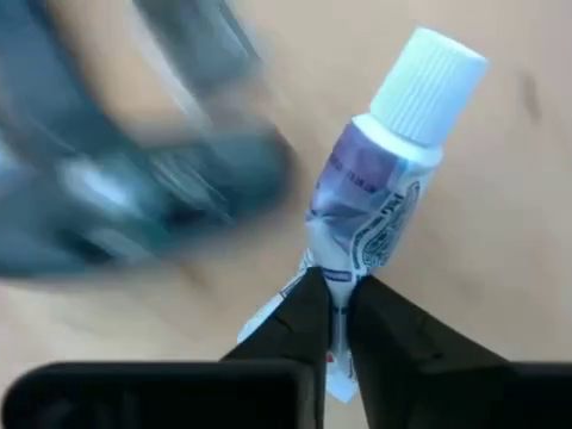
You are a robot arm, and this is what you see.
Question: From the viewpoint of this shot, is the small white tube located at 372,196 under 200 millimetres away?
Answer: Yes.

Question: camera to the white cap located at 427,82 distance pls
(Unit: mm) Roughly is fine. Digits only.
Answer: 86

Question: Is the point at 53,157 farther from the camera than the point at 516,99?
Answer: Yes.

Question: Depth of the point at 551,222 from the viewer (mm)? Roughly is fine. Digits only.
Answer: 128

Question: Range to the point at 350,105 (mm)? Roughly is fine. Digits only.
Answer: 146

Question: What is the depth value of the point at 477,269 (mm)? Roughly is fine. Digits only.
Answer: 133

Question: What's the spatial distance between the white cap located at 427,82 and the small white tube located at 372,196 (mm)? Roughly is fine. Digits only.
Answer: 28

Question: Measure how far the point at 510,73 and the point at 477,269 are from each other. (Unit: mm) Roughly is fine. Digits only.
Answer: 69

